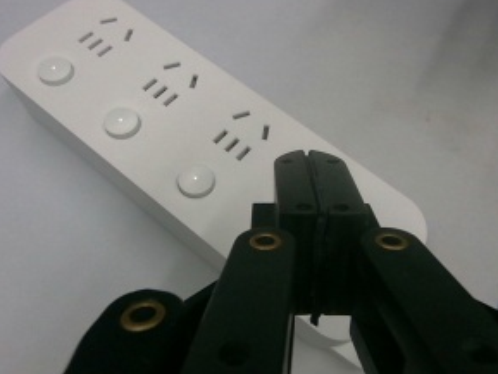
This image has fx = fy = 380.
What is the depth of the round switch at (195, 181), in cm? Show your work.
Real size ≈ 1.4 cm
Edges: (178, 181), (214, 181)
Apparent size = 214 - 178 = 36 px
Depth = focal length × real size / apparent size = 380 × 1.4 / 36 = 14.8 cm
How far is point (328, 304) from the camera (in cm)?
8.7
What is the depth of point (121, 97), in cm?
16.5
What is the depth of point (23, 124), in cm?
19.1
